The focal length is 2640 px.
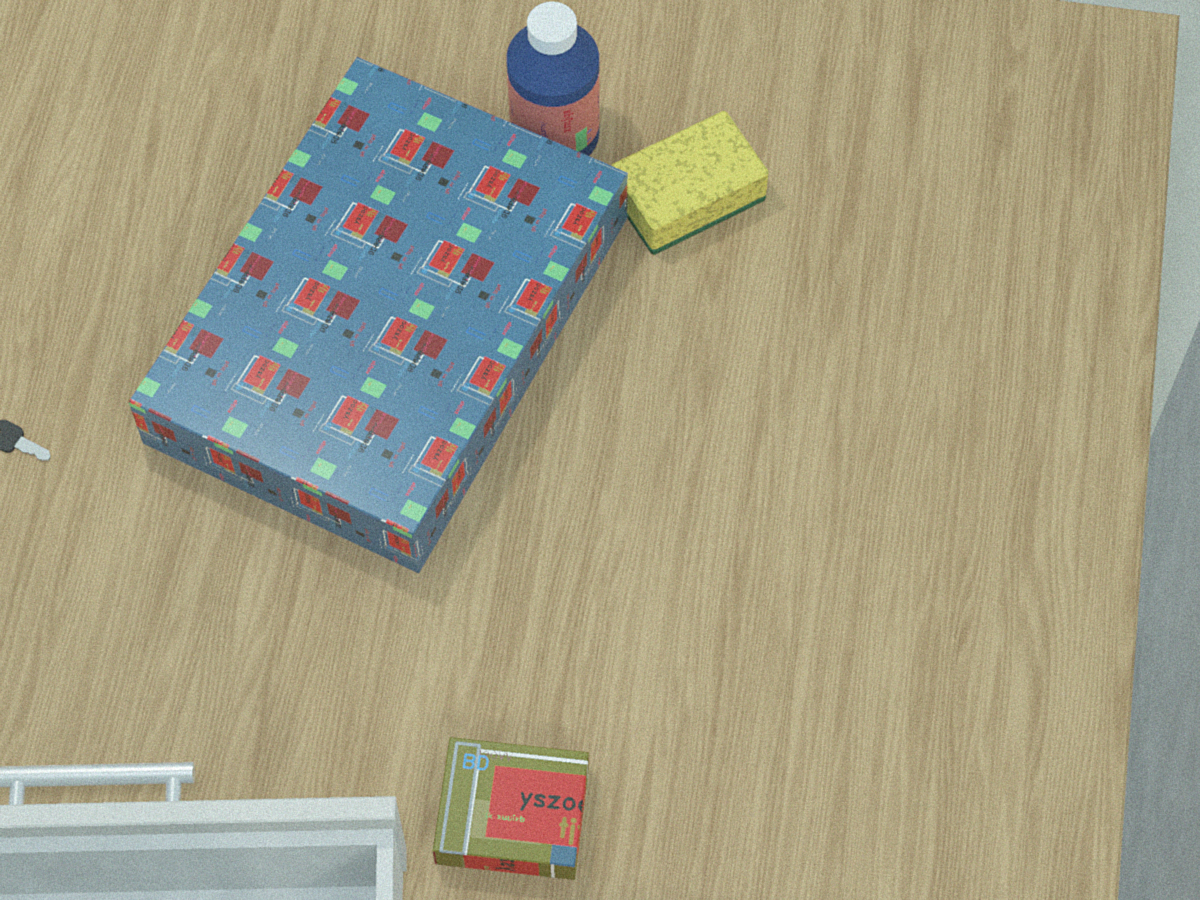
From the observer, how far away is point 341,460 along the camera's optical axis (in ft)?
5.11

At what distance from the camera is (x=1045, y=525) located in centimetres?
160.2

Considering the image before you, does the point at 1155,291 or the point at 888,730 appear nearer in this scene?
the point at 888,730

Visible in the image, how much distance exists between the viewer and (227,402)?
1575 millimetres

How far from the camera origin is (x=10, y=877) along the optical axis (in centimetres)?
136.1

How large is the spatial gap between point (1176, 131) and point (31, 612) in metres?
1.46

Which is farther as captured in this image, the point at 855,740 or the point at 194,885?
the point at 855,740

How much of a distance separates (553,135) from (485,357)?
0.572 ft

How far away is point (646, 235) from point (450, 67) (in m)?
0.19

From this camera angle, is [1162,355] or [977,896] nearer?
[977,896]

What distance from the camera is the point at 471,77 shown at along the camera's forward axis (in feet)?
5.73

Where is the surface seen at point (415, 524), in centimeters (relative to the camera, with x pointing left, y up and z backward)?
(10.7, -4.3, -154.0)

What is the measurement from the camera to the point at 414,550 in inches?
61.30

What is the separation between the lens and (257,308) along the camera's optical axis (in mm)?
1604

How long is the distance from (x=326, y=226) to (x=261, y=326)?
7.9 cm

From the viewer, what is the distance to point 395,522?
1540mm

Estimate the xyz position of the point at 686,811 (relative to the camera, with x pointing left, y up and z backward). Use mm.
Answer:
(-50, -208, -1521)
